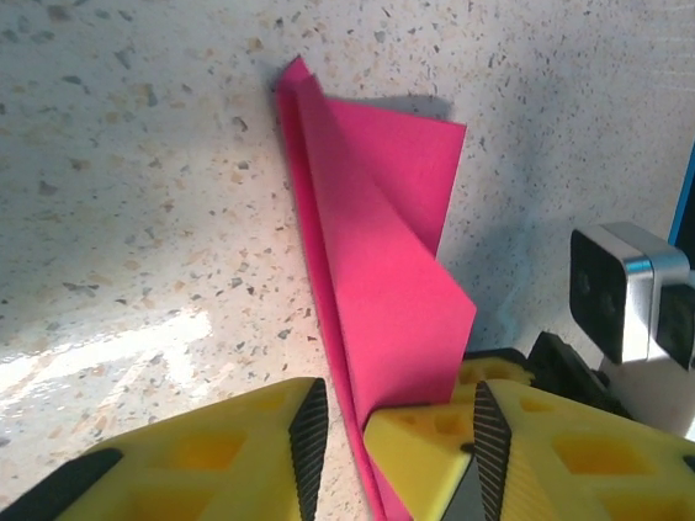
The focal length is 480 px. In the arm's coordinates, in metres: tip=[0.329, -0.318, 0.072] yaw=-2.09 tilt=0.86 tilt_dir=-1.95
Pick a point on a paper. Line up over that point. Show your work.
Paper: pixel (390, 212)
Where the gripper would land: (234, 298)
Offset right in the picture ≈ 0.043 m
Offset up in the picture ≈ 0.018 m
Picture right, in the arm's axes = (cos(yaw), sin(yaw)) = (cos(-2.09), sin(-2.09)) = (-0.496, -0.868)
Picture up, in the arm's axes = (-sin(yaw), cos(yaw)) = (0.868, -0.496)
Move = offset right * picture right + offset up * picture up = 0.043 * (-0.496, -0.868) + 0.018 * (0.868, -0.496) = (-0.006, -0.046) m
New position = tip + move = (0.329, -0.318) + (-0.006, -0.046) = (0.323, -0.364) m
Distance to move = sqrt((-0.006)^2 + (-0.046)^2) = 0.046 m
Lined up to begin with (within 0.02 m)? 0.046 >= 0.02, so no
